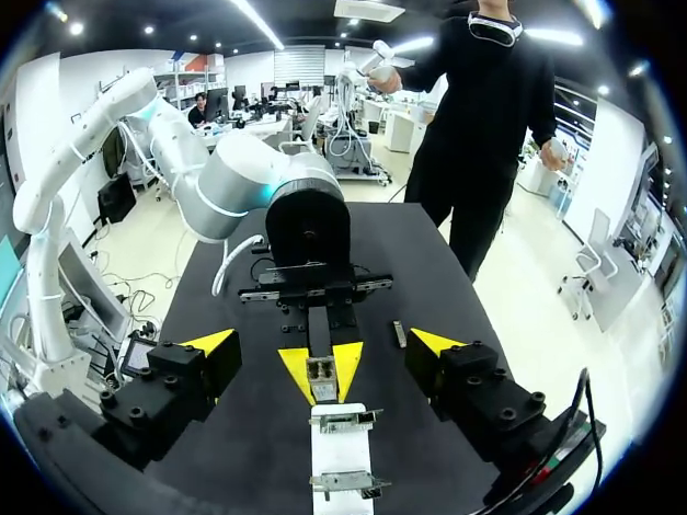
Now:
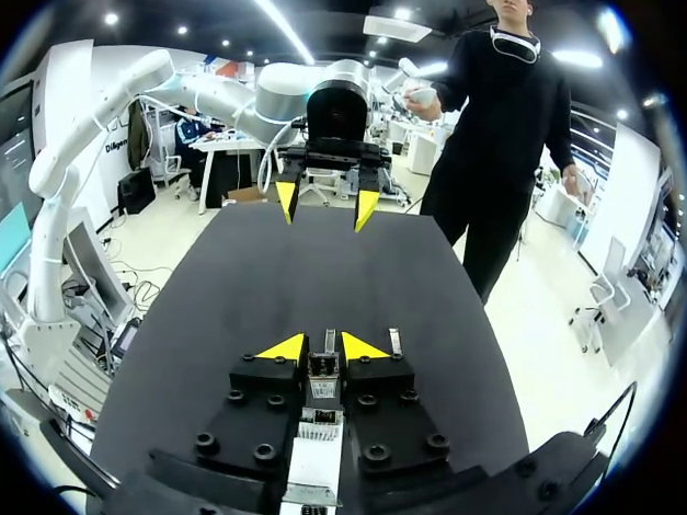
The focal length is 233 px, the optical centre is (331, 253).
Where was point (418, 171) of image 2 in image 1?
[396, 149]
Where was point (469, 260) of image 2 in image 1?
[455, 241]
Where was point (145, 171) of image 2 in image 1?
[123, 177]
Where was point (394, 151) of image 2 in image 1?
[371, 130]
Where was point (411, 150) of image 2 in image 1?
[388, 128]
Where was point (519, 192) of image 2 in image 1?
[503, 176]
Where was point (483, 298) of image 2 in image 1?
[472, 277]
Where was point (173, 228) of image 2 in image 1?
[158, 232]
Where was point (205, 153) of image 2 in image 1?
hidden
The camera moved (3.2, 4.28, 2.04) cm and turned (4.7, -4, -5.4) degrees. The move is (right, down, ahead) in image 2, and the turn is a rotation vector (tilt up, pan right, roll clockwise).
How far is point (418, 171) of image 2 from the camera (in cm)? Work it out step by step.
Same point in image 1: (396, 149)
Lens distortion: too large to triangulate
Estimated depth ≈ 361.3 cm
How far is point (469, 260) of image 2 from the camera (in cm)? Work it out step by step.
Same point in image 1: (455, 241)
Lens distortion: too large to triangulate
Estimated depth ≈ 84.0 cm
